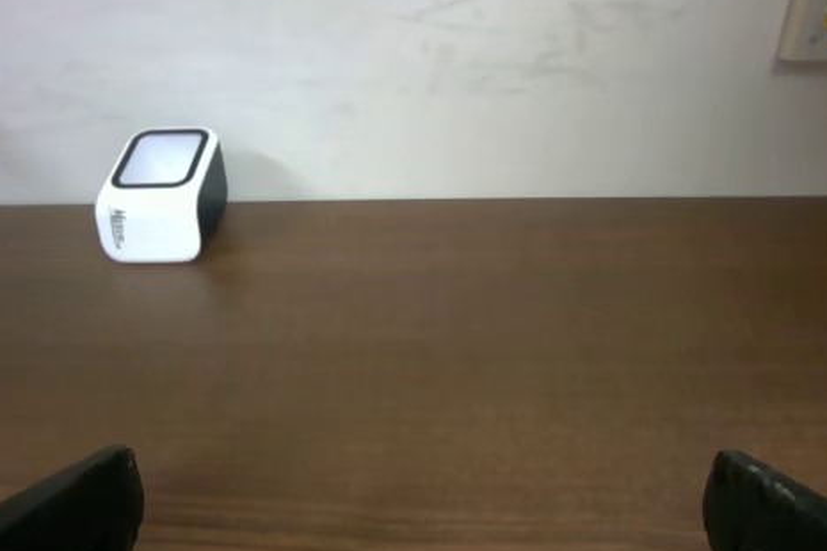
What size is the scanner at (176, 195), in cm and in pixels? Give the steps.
True size ~ 11.5 cm
Endpoints: (98, 195), (226, 195)
Apparent size = 226 - 98 = 128 px
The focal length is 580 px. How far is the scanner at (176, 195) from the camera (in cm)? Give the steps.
Depth = focal length * true size / apparent size = 580 * 11.5 / 128 = 52.1 cm
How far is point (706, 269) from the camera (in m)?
0.492
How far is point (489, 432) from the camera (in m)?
0.333
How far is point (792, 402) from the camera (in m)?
0.349
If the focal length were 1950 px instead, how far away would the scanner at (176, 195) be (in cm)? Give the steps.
Depth = focal length * true size / apparent size = 1950 * 11.5 / 128 = 175.2 cm
